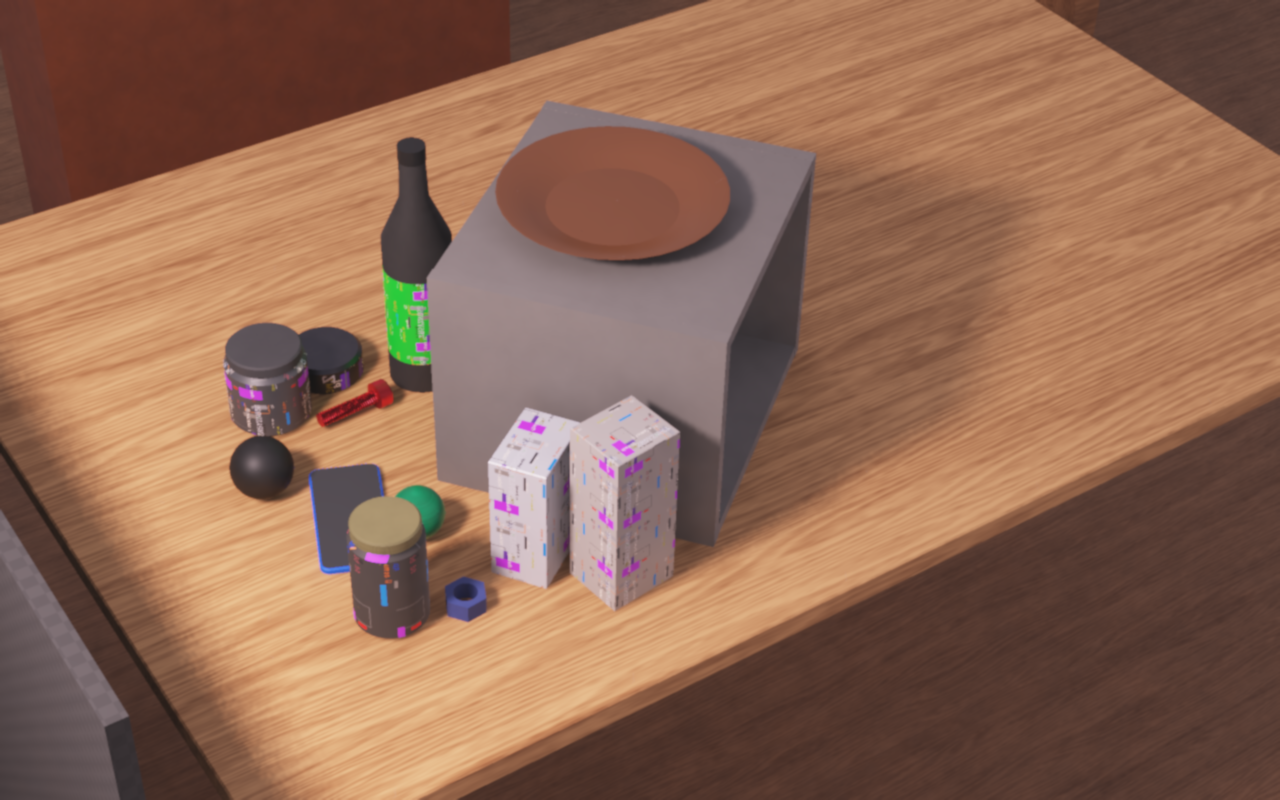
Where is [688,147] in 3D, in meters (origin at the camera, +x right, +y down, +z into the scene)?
(0.051, -0.264, 2.169)

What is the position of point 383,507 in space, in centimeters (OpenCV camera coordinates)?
(-24.4, 10.2, 197.4)

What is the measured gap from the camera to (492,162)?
2.655 metres

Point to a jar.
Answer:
(388,567)

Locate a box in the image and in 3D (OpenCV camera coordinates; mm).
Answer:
(623,501), at (-16, 96, 1965)

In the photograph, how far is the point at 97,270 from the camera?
2460mm

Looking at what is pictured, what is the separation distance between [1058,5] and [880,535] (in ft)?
8.297

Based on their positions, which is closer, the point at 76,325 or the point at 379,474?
the point at 379,474

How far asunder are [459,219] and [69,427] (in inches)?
22.15

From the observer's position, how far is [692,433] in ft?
6.690

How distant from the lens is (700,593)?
81.75 inches

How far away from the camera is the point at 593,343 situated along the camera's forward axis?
79.01 inches

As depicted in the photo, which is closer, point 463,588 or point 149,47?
point 463,588

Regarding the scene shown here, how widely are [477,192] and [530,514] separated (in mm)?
700

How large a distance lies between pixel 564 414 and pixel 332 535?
10.65 inches

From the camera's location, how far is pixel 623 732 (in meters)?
3.013

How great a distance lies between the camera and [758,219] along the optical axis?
211.1cm

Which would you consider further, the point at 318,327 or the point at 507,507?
the point at 318,327

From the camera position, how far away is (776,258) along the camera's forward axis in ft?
7.507
